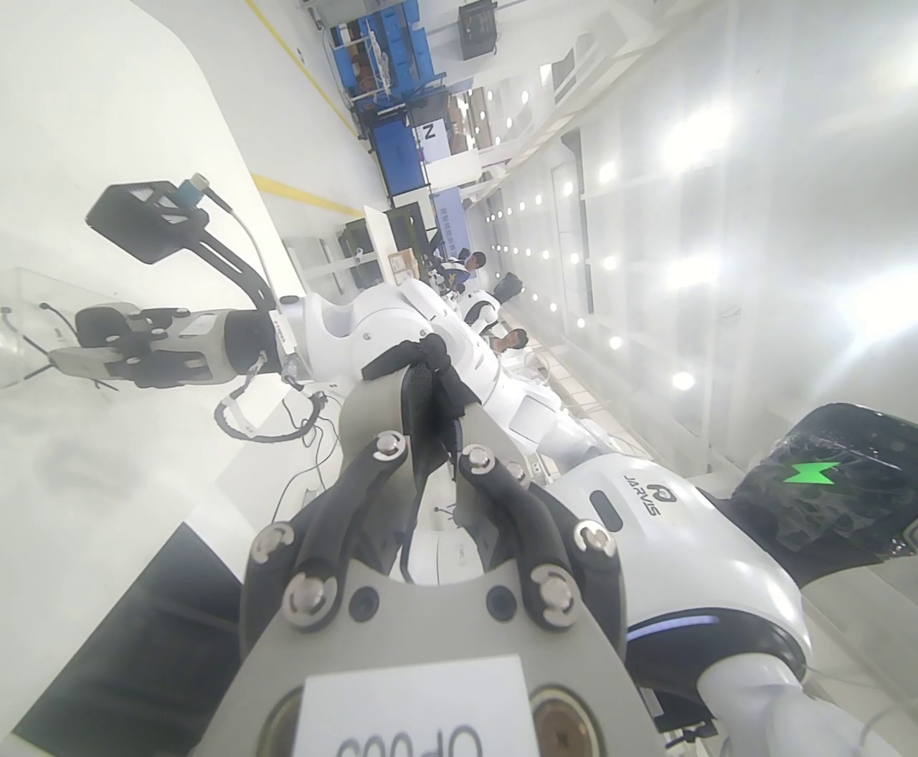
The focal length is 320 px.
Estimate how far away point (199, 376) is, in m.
0.252
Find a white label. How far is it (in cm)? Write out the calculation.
Position in the image: (467, 708)
Edge pixels: (302, 706), (528, 706)
Span in the image = 528 − 302 = 226 px
Real span ≈ 3.3 cm
Distance from the camera = focal length × real span ÷ span in the image = 320 × 3.3 ÷ 226 = 4.7 cm
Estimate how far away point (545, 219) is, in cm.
626.4
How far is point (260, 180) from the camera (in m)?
2.037
